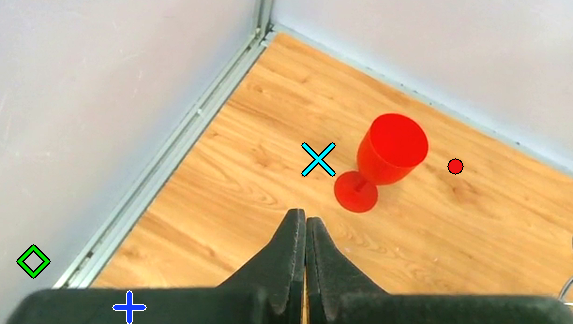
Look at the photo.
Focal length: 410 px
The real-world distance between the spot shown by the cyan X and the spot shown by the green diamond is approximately 42 centimetres.
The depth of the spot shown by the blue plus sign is 3 centimetres.
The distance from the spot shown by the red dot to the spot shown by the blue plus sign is 75 centimetres.
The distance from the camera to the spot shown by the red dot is 72 centimetres.
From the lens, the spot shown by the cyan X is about 68 centimetres away.
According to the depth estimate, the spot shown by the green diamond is 49 centimetres from the camera.
